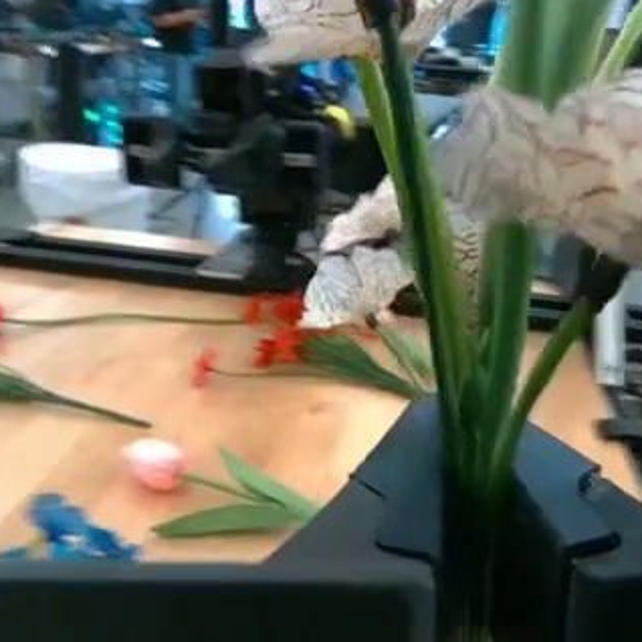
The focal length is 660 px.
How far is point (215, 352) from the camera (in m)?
0.591
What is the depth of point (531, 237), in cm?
8.5
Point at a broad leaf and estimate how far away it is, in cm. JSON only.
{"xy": [249, 515], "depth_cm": 41.7}
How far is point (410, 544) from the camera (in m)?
0.061
